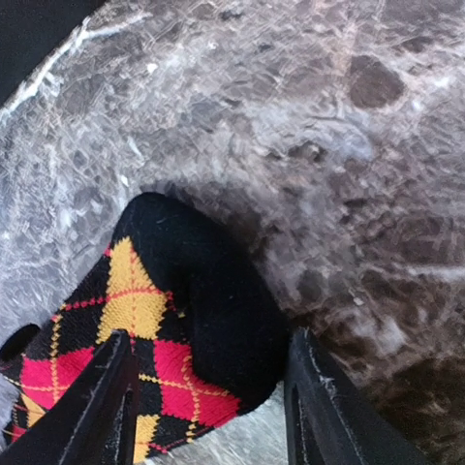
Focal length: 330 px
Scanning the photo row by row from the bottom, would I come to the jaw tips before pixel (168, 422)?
no
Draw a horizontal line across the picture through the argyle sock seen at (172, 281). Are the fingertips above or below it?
below
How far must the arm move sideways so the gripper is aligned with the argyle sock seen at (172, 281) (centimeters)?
left: 1.3 cm
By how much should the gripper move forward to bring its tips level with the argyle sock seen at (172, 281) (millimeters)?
25 mm
